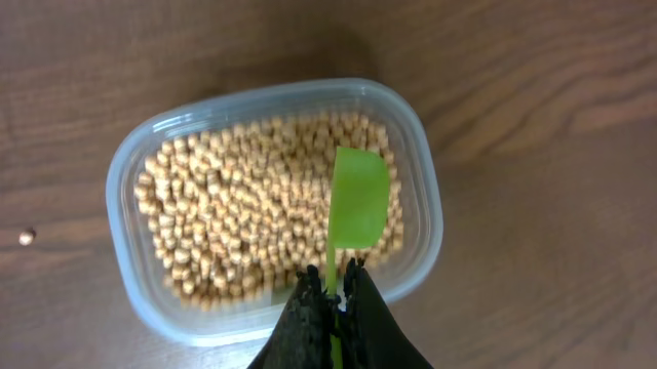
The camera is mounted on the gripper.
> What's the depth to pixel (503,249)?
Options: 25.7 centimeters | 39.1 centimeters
25.7 centimeters
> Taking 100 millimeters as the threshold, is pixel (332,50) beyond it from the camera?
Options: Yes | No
Yes
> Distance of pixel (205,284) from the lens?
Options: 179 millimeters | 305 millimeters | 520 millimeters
179 millimeters
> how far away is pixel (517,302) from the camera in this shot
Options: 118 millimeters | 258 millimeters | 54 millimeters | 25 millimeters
258 millimeters
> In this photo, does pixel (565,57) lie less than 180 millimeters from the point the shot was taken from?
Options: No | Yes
No
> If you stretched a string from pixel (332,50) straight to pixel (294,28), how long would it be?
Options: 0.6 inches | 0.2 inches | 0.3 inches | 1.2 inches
1.2 inches
